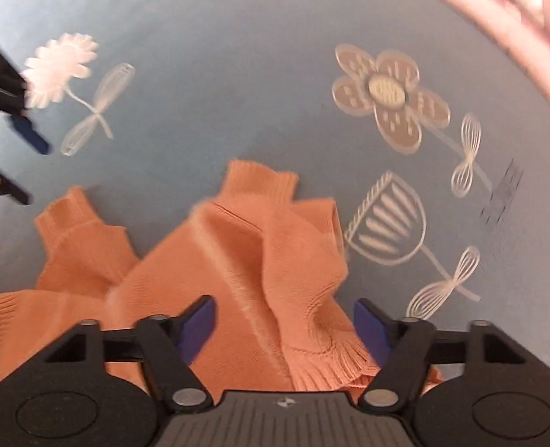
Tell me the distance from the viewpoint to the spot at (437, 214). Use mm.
348 mm

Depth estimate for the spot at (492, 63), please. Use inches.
18.3 in

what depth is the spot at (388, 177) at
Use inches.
13.9 in

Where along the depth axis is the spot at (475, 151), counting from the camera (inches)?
15.2 in

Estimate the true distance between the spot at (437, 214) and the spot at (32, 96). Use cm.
55.1 cm

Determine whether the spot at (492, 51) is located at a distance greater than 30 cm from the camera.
yes

